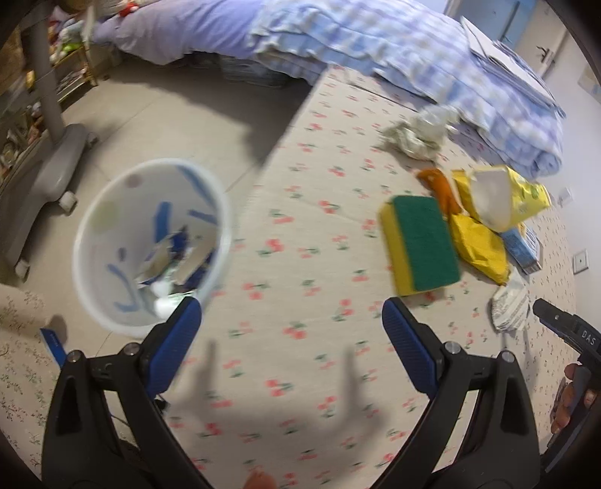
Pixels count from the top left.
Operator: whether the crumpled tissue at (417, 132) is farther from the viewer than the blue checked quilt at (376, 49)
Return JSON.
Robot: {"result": false}
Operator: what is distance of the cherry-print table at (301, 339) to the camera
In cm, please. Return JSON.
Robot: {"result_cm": 15.9}
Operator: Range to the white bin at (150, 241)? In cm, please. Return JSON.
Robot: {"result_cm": 30.8}
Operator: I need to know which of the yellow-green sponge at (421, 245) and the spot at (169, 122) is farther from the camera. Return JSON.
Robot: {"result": "spot at (169, 122)"}
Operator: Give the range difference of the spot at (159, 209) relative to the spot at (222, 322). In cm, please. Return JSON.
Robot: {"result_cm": 12.3}
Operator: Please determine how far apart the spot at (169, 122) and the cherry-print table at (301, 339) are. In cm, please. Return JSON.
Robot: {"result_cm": 80.9}
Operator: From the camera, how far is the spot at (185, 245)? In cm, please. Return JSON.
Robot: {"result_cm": 31.5}
